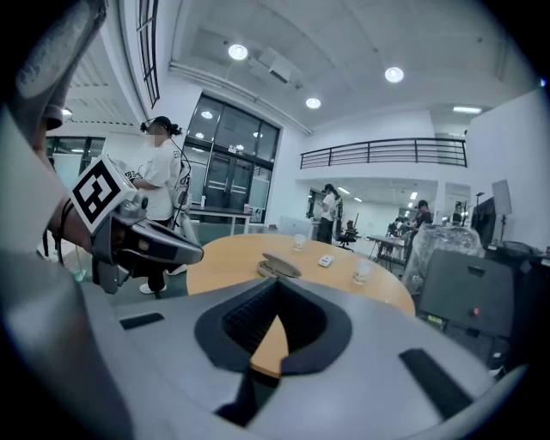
Q1. What's the camera depth reading for the case at (279, 266)? I need it in m.
A1. 0.43 m

Q2. From the camera's point of view, is pixel (357, 162) or pixel (384, 180) farther away?
A2. pixel (357, 162)

Q3. Need the farther of pixel (259, 143) and pixel (203, 234) from the camera.
A3. pixel (259, 143)

Q4. What is the distance between the camera and pixel (192, 161)? I need it in m.
A4. 3.66 m

Q5. depth of pixel (331, 220)
I need it in m.
A5. 2.42 m

Q6. Find the distance between pixel (229, 185) and the camera. I need it in m.
A6. 4.47 m

Q7. Can you measure the case at (279, 266) to pixel (331, 220)? I need it in m.
A7. 2.25 m

